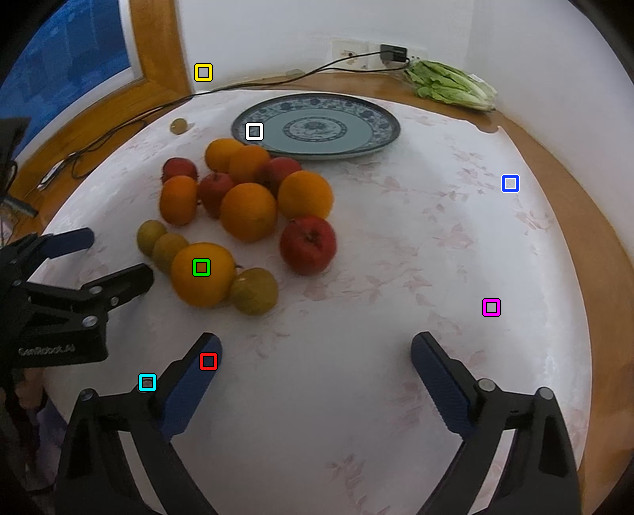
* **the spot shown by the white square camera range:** 22.6 centimeters
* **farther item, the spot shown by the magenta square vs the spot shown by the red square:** the spot shown by the magenta square
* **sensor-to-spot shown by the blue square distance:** 19.0 centimeters
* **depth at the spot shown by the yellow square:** 36.3 centimeters
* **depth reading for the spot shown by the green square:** 10.8 centimeters
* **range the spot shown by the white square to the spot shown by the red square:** 22.9 centimeters
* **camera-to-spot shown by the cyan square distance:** 6.3 centimeters
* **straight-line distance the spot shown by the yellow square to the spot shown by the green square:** 53.2 centimeters
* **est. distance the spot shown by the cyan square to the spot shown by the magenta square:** 17.9 centimeters
